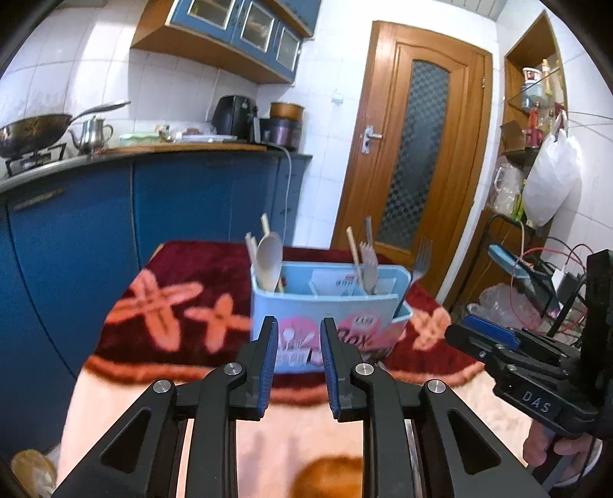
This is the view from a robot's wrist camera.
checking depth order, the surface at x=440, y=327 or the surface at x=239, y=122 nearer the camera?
surface at x=440, y=327
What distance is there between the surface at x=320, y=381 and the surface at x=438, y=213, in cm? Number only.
143.4
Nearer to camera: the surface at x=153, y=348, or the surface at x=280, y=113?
surface at x=153, y=348
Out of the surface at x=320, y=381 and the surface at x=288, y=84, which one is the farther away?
surface at x=288, y=84
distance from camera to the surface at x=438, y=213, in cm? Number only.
130.8
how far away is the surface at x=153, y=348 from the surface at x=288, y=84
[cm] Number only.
178.5
